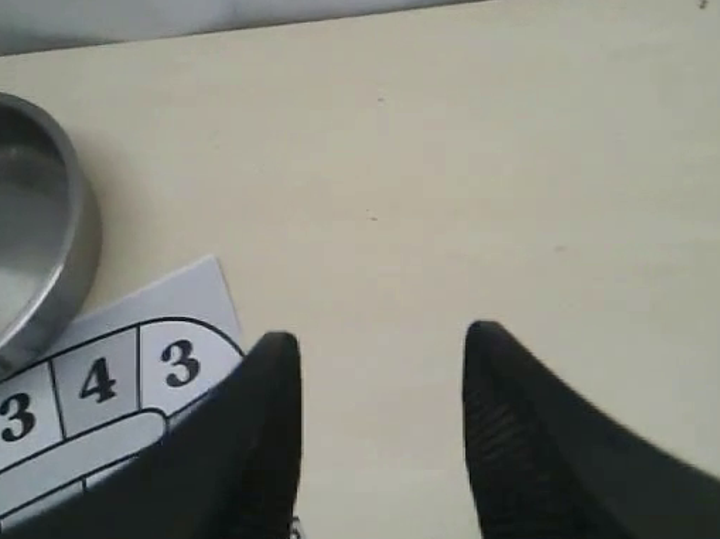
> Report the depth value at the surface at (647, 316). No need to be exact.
About 327 mm
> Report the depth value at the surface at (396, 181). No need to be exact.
About 377 mm
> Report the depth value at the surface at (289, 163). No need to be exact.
About 395 mm
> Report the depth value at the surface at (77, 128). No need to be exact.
About 434 mm
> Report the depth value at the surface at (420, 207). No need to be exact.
About 369 mm
